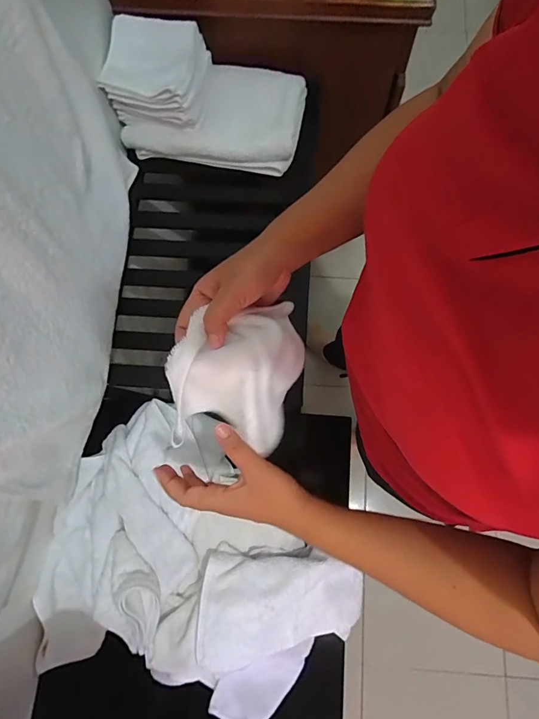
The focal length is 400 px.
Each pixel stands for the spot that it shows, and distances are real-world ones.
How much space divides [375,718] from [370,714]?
0.017 metres

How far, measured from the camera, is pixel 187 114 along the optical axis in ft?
2.467

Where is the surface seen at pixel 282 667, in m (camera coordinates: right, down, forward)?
(0.022, 0.505, 0.646)

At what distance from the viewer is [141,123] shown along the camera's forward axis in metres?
0.780

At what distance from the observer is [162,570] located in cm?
59.2

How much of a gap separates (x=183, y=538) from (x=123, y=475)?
14.5cm

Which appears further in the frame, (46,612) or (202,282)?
(46,612)

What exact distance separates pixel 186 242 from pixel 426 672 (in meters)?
1.306

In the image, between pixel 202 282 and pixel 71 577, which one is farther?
pixel 71 577

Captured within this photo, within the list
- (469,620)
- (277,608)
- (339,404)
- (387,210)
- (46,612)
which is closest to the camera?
(387,210)

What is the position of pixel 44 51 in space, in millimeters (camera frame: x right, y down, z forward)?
(-287, -395, 527)

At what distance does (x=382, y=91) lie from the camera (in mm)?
865

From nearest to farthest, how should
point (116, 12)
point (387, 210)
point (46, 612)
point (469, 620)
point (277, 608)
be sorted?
point (387, 210) → point (469, 620) → point (277, 608) → point (46, 612) → point (116, 12)

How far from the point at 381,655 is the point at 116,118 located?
146.4 cm

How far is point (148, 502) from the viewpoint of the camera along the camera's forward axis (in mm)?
625

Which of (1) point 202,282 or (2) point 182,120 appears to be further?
(2) point 182,120

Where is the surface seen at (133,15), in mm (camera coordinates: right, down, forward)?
(-248, -630, 747)

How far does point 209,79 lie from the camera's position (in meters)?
0.773

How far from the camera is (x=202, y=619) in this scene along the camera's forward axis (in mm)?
547

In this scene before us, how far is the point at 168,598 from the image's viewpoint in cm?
60.5

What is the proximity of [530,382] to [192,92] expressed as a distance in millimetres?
817

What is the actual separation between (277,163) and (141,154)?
286 millimetres

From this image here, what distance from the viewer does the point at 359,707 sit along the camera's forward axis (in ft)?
3.455
